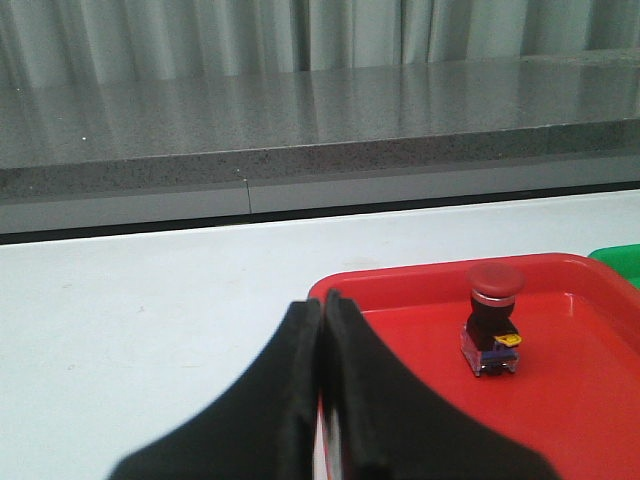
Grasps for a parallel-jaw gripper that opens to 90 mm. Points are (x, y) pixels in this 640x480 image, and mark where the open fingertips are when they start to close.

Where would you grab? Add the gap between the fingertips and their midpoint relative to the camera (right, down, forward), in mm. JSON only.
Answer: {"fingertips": [[448, 305], [536, 321]], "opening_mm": 60, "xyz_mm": [123, 67, 356]}

